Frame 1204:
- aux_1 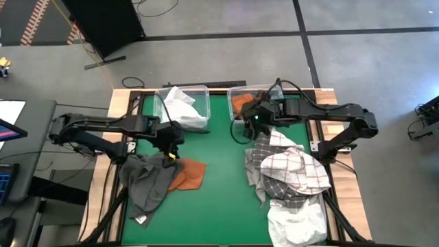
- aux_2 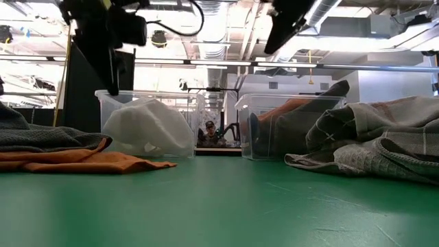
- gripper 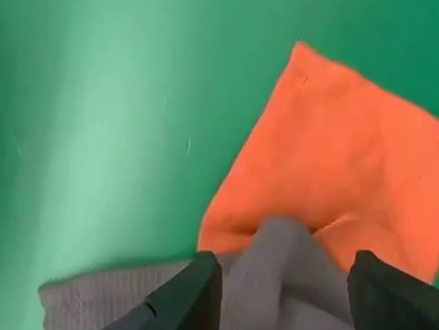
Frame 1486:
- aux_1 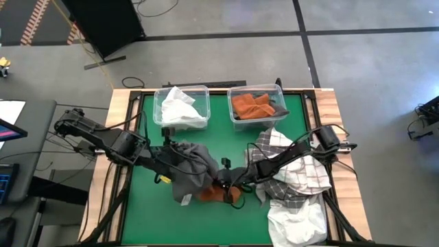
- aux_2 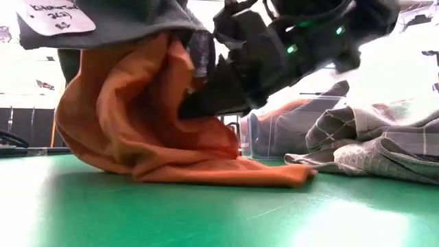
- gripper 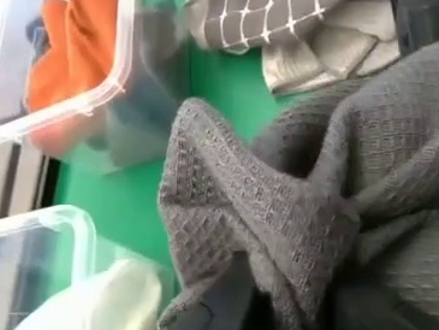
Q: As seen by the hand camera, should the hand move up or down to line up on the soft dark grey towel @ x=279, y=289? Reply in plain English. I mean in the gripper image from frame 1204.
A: That's a move down.
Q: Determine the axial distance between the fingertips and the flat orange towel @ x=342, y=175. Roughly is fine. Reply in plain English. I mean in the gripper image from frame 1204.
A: Close to 126 mm.
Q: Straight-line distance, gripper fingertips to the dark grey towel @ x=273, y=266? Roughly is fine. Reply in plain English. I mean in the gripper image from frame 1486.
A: Distance is 26 mm.
